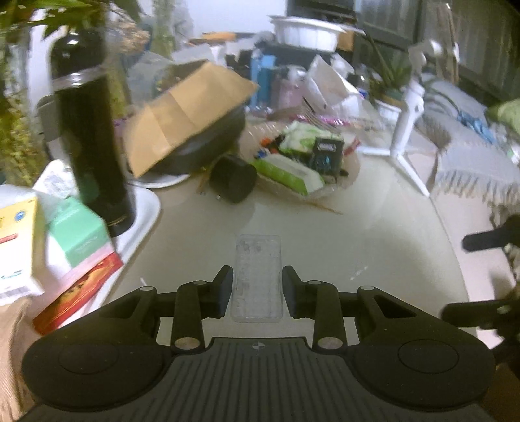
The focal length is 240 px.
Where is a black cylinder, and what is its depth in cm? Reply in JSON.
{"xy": [232, 179], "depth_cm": 30.4}
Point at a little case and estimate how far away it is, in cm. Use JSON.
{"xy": [257, 279], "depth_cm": 14.8}
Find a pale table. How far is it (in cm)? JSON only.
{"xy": [373, 227], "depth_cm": 31.7}
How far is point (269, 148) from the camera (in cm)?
43.2
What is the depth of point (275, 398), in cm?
4.1
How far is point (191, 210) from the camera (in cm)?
31.7
